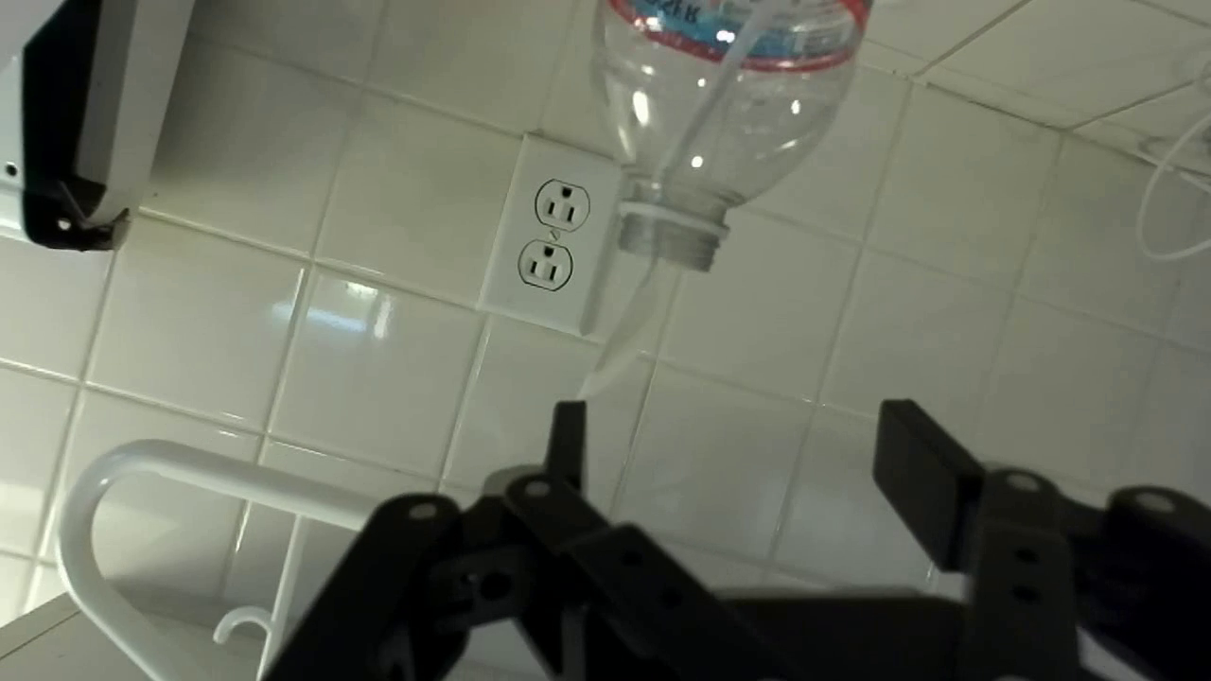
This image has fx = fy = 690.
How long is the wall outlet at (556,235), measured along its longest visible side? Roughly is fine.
Around 4 in, longest side.

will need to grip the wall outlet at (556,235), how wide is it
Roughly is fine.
The wall outlet at (556,235): about 3 in.

